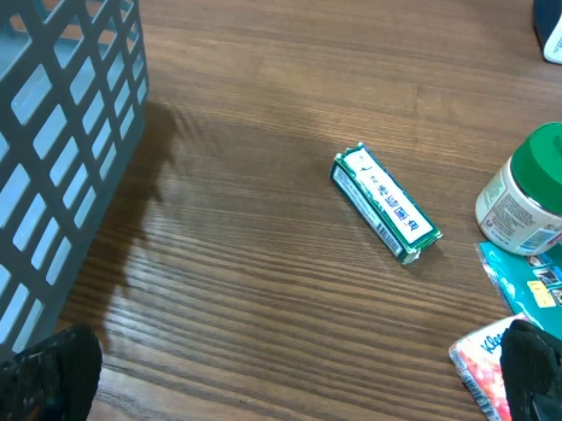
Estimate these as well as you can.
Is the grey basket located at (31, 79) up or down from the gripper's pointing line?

up

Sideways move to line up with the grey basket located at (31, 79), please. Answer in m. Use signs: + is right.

-0.114

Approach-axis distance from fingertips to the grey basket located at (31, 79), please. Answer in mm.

100

